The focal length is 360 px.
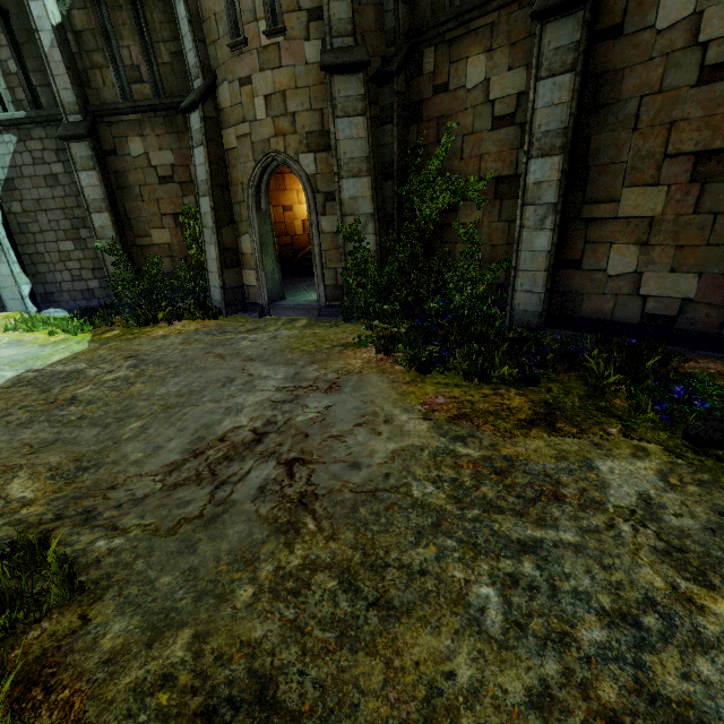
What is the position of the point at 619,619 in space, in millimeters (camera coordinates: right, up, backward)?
(1670, -1670, -2350)

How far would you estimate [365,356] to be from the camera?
261 inches

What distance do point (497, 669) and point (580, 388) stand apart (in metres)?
3.84

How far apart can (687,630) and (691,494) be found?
1333 mm

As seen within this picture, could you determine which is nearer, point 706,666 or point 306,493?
point 706,666

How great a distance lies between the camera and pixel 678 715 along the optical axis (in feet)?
6.38

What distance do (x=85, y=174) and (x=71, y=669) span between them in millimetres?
13021

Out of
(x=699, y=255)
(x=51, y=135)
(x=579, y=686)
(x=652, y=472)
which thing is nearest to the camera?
(x=579, y=686)

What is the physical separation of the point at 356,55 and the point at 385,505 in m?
8.60

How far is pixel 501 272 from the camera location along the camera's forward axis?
7457mm

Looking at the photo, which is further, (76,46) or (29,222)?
(29,222)

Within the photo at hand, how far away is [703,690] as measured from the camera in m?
2.03

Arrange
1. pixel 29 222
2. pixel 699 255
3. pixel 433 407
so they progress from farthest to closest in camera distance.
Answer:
pixel 29 222 > pixel 699 255 > pixel 433 407

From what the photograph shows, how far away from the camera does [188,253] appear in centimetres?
1186

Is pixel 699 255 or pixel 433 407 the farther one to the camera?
pixel 699 255

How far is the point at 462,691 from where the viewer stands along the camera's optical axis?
205 cm

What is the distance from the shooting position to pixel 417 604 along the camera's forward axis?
98.3 inches

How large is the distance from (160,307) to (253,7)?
801cm

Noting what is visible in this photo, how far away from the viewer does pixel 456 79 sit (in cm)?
743

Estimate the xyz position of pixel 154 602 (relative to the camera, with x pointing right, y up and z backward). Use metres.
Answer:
(-1.41, -1.63, -2.45)

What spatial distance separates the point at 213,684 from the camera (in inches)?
77.5

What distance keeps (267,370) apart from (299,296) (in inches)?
246

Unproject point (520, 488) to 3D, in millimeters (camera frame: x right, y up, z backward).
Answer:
(1489, -1181, -3391)
